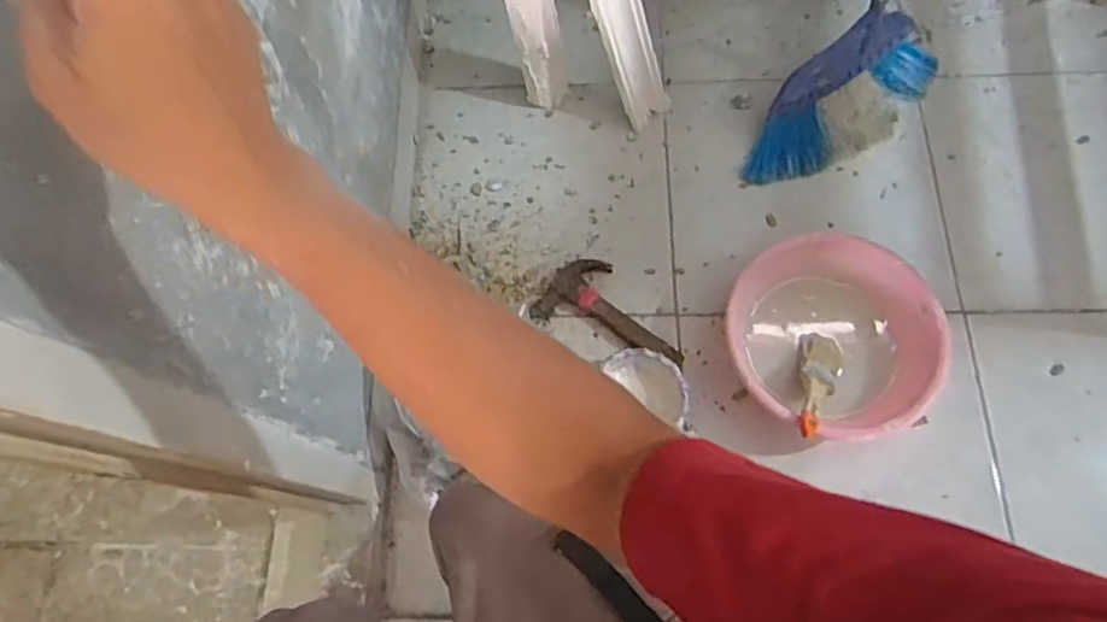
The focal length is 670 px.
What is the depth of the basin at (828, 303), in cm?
91.1
